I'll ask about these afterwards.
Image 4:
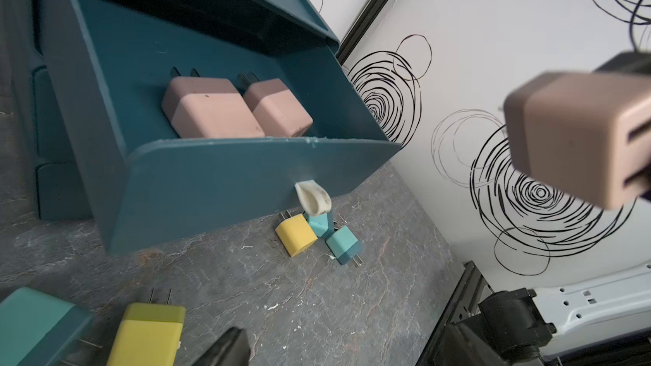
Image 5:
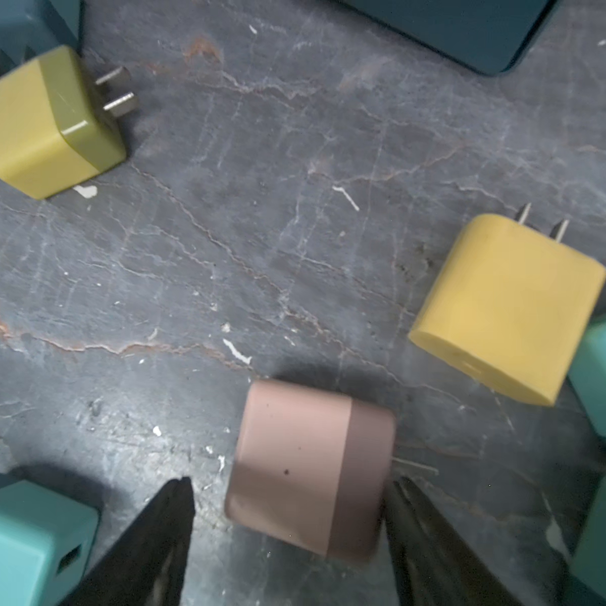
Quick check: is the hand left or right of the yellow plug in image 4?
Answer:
right
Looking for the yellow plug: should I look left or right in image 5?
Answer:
right
